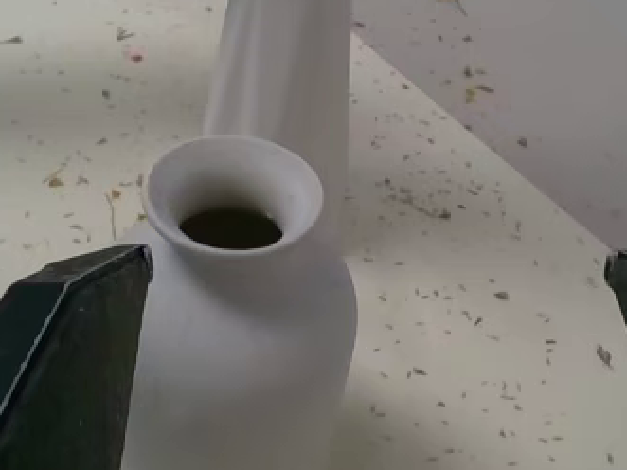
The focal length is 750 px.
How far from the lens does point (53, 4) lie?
0.510m

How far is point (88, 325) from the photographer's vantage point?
0.256 feet

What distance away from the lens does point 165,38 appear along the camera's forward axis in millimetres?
494

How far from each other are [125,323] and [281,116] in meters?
0.218

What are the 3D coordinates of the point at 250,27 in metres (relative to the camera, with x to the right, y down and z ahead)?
(-0.024, -0.080, 0.287)

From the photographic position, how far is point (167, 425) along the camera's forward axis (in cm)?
19.8

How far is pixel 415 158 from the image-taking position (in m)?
0.436

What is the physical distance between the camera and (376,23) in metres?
0.544

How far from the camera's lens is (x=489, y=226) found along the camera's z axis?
1.314 feet

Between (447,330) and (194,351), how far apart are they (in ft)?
0.613

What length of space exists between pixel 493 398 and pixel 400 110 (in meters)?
0.208

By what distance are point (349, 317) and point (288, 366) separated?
29 millimetres

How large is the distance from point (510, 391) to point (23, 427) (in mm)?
291

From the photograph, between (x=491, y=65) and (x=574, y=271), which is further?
(x=491, y=65)

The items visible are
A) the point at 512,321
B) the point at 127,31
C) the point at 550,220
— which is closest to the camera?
the point at 512,321

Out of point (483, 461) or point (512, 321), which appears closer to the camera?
point (483, 461)

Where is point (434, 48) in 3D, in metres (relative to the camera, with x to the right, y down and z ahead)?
(0.087, -0.133, 0.529)

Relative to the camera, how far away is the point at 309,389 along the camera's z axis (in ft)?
0.651

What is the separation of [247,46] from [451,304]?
15.6cm

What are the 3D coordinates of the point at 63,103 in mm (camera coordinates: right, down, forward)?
(-143, -76, 429)

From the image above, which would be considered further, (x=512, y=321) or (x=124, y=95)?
(x=124, y=95)

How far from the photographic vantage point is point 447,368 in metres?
0.333

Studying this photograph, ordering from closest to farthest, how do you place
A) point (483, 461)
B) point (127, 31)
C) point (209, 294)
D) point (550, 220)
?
1. point (209, 294)
2. point (483, 461)
3. point (550, 220)
4. point (127, 31)
